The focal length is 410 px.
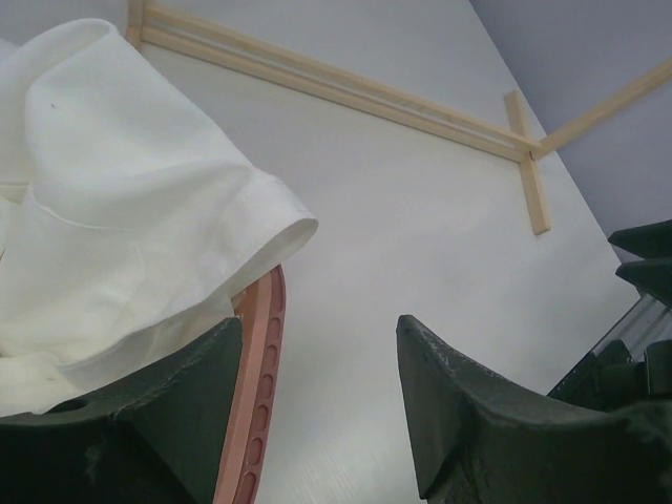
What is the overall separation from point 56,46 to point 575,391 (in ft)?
2.116

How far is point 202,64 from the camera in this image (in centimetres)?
46.2

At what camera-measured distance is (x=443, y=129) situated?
0.601 metres

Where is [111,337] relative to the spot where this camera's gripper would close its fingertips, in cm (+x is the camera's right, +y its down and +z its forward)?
(-9.0, 1.0, 2.6)

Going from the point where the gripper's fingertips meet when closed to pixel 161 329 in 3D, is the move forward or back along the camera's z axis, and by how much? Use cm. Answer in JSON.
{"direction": "forward", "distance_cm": 3.4}

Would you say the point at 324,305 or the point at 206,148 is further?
the point at 324,305

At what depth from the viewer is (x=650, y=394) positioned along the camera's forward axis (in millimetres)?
490

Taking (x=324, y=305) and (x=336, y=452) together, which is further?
(x=324, y=305)

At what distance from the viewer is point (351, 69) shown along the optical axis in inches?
22.69

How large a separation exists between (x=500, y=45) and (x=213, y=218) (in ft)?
2.825

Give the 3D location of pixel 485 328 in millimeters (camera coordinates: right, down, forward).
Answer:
(185, 93, 523)

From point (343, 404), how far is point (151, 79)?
0.327 m

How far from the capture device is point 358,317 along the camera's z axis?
44.1 cm

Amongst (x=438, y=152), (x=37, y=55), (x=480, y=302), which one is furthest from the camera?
(x=438, y=152)

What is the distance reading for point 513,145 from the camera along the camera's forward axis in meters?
0.654

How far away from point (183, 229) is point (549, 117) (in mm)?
826

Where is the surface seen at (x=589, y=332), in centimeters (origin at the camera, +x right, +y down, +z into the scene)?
(38.1, 11.8, 62.0)

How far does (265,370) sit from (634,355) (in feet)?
2.198

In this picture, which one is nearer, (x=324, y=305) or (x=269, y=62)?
(x=324, y=305)

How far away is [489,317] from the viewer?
1.746 feet

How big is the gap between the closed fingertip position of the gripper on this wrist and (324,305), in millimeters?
282

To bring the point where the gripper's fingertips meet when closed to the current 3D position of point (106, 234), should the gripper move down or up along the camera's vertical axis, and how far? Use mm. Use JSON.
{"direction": "up", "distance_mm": 34}

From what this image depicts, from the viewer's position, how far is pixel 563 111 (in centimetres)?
77.9

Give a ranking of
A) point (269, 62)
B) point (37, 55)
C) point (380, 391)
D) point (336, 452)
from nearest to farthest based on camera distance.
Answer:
1. point (37, 55)
2. point (336, 452)
3. point (380, 391)
4. point (269, 62)

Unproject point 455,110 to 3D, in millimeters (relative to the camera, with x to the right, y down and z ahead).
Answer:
(162, -206, 577)

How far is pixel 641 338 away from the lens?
2.157 ft

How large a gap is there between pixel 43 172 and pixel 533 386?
55.7 centimetres
